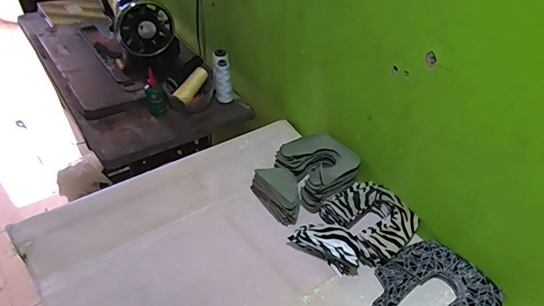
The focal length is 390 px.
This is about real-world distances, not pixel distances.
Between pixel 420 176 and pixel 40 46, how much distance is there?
3.901 ft

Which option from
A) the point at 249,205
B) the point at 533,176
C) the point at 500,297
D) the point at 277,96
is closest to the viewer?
the point at 533,176

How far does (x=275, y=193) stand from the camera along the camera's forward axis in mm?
779

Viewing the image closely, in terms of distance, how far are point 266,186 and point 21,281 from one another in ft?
4.281

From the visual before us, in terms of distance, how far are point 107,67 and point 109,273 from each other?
2.270 ft

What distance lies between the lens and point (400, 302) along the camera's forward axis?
2.087 ft

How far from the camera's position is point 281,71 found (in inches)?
41.15

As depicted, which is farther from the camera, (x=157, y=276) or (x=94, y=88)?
(x=94, y=88)

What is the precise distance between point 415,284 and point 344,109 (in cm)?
37.6

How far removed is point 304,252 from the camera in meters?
0.717

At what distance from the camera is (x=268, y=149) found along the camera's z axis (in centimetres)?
93.2

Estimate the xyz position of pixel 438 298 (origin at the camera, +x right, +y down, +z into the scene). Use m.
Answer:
(0.282, 0.245, 0.630)

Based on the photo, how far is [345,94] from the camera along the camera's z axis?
810 millimetres

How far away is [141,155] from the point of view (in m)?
0.969

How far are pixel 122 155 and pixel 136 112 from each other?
0.460ft

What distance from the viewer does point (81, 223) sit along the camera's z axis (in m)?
0.784

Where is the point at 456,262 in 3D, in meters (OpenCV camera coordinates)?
(0.331, 0.196, 0.667)

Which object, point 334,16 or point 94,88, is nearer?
point 334,16

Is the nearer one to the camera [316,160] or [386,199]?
[386,199]

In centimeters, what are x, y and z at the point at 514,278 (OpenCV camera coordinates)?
(40.0, 20.7, 60.1)

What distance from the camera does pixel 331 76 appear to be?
83.4cm

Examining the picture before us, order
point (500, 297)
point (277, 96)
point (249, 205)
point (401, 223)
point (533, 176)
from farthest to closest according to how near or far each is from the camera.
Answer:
point (277, 96) > point (249, 205) > point (401, 223) > point (500, 297) > point (533, 176)

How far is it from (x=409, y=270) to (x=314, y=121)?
43.2cm
